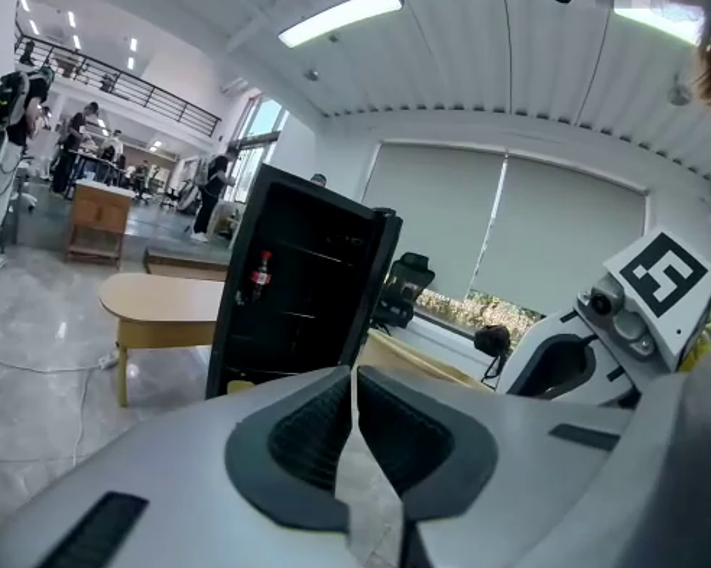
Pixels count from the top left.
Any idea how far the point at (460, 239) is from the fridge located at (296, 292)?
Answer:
Approx. 216 cm.
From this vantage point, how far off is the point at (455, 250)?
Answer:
Approx. 236 cm.
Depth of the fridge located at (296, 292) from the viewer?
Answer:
Approx. 78 cm.
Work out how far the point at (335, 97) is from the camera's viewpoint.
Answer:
Approx. 248 cm.
